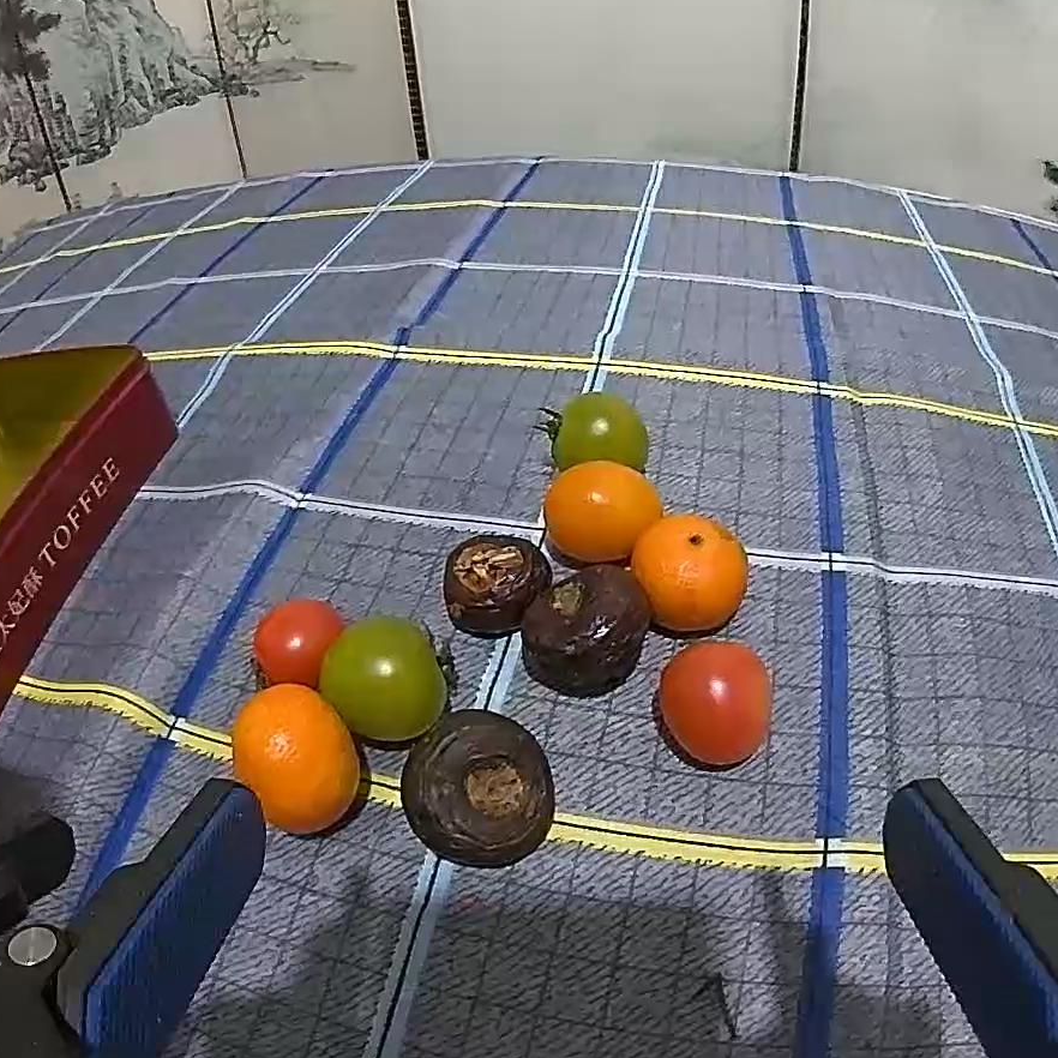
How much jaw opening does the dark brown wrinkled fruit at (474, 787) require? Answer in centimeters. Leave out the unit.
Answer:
3.9
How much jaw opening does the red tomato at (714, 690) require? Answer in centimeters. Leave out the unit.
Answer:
3.1
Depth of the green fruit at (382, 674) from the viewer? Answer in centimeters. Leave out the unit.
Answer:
19.5
